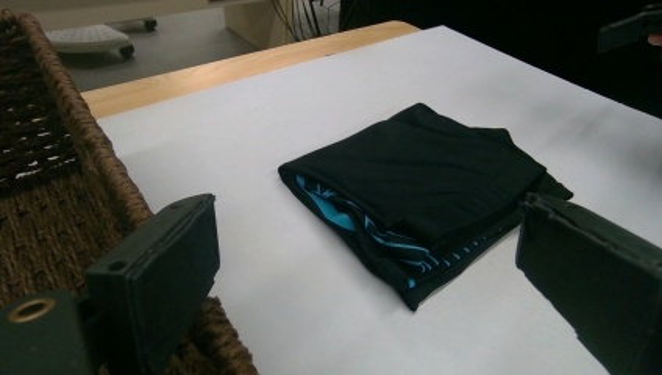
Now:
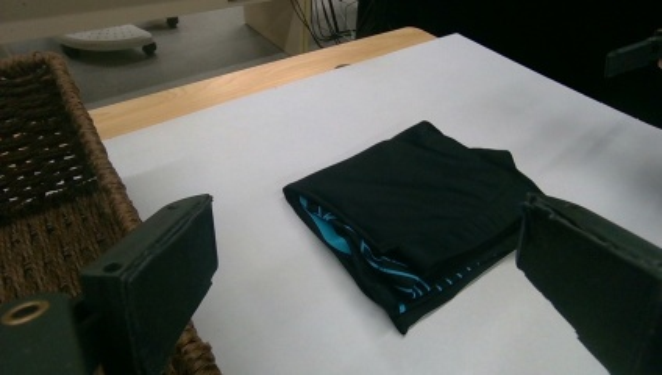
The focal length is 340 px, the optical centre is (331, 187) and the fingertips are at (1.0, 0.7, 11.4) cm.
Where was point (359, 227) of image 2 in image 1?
[362, 202]
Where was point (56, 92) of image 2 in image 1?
[30, 57]
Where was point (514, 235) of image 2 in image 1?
[517, 212]
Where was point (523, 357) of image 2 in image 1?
[538, 329]
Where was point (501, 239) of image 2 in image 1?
[506, 214]
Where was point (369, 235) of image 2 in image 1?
[373, 209]
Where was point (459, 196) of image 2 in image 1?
[461, 171]
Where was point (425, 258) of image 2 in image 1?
[433, 230]
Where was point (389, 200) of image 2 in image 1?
[391, 176]
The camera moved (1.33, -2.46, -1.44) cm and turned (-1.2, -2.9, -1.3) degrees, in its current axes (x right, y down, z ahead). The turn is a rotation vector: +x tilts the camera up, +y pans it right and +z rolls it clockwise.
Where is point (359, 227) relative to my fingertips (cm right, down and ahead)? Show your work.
Match in image 1: (362, 202)
Lens distortion: small
Corrected for the turn = (362, 202) rotated by (1.2, 2.9, 1.3) degrees = (379, 196)
Shift in y = 196 − 227 = -31 px
Pixels from centre = 196 − 187 = 9 px
Depth = (focal length × move down − pixels from centre × move ahead) ÷ shift = (340 × (-2.46) − 9 × (-1.44)) ÷ (-31) = (-836.4 − (-12.96)) ÷ (-31) = -823.44 ÷ (-31) = 26.6 cm
Right of the camera = (x − centre x) × depth ÷ focal length = (359 − 331) × 26.6 ÷ 340 = 2.2 cm
Down from the camera = (y − centre y) × depth ÷ focal length = (227 − 187) × 26.6 ÷ 340 = 3.1 cm
From the fingertips = (right, down, depth) − fingertips = (2.2, 3.1, 26.6) − (1.0, 0.7, 11.4) = (1.2, 2.4, 15.2) cm
Would closing now pinch that exact spot? no
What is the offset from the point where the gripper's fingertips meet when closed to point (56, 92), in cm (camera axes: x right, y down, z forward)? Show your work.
Match in image 1: (30, 57)
Lens distortion: small
Corrected for the turn = (30, 57) rotated by (1.2, 2.9, 1.3) degrees = (60, 48)
Shift in y = 48 − 92 = -44 px
Pixels from centre = 48 − 187 = -139 px
Depth = (focal length × move down − pixels from centre × move ahead) ÷ shift = (340 × (-2.46) − (-139) × (-1.44)) ÷ (-44) = (-836.4 − 200.16) ÷ (-44) = -1036.56 ÷ (-44) = 23.6 cm
Right of the camera ≈ -19.3 cm
Down from the camera ≈ -6.7 cm
From the fingertips = (right, down, depth) − fingertips = (-19.3, -6.7, 23.6) − (1.0, 0.7, 11.4) = (-20.3, -7.4, 12.2) cm
Would closing now pinch that exact spot? no
